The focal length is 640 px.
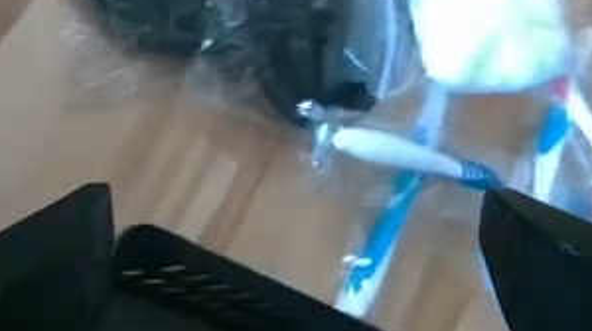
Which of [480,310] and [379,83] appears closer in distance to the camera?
[379,83]

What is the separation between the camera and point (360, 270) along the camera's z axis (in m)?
0.25

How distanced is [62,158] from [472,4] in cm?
15.9

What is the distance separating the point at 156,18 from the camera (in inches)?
7.90

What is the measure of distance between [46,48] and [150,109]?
0.127ft

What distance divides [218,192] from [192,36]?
0.05 meters

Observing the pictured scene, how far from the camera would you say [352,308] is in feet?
0.81

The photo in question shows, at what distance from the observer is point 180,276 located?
17.1 centimetres

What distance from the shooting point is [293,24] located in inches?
8.52

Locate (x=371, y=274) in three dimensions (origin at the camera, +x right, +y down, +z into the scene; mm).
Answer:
(28, 41, 249)

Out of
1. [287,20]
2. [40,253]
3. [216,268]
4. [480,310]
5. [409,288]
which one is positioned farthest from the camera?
[480,310]

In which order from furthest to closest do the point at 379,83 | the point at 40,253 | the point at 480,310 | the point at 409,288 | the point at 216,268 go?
the point at 480,310 > the point at 409,288 > the point at 379,83 > the point at 216,268 > the point at 40,253

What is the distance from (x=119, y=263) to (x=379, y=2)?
13.2 cm

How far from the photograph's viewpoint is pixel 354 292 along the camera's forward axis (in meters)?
0.25

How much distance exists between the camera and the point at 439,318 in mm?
278

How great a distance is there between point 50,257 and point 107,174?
124 millimetres

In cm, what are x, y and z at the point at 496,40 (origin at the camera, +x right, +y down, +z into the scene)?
(7.6, -4.8, 24.9)

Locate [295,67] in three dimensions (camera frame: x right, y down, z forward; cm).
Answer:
(-0.1, -3.4, 21.9)

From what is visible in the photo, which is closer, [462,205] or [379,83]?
[379,83]

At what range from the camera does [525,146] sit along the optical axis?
29.0 cm

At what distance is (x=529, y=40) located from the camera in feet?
0.84

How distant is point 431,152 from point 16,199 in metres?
0.15

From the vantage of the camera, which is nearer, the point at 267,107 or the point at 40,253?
the point at 40,253
